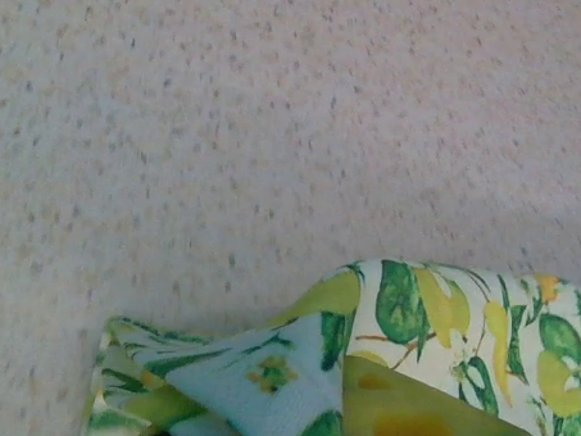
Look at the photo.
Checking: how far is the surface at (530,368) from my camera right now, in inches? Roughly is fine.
7
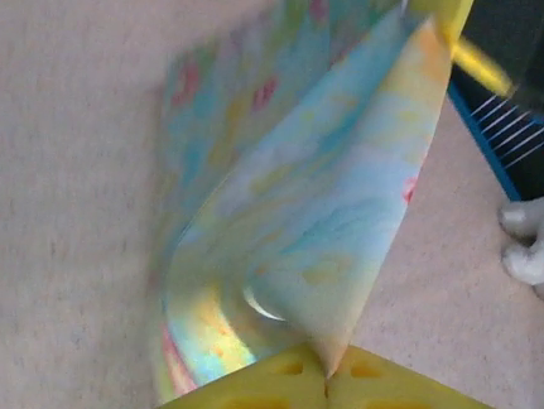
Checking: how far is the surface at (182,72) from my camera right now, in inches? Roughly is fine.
21
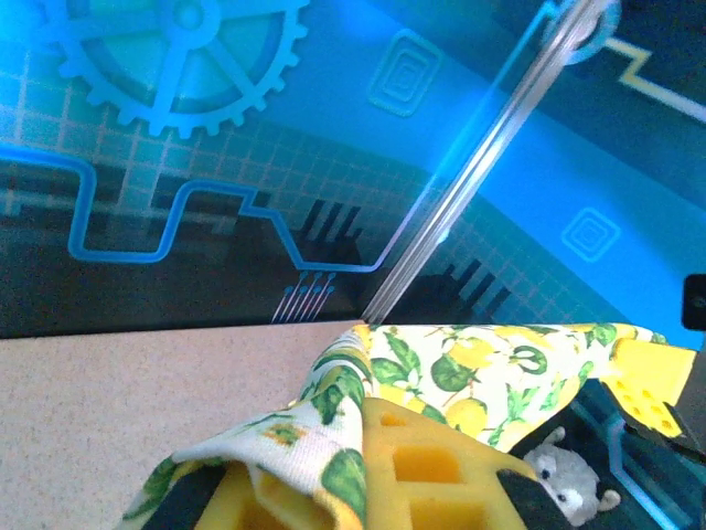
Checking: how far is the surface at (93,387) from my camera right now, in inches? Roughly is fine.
24
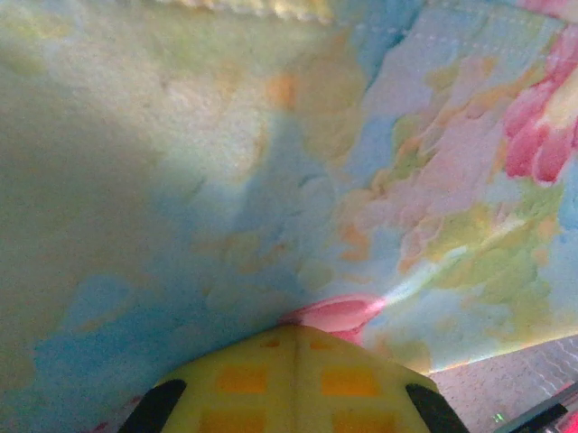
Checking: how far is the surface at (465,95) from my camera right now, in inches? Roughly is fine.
3
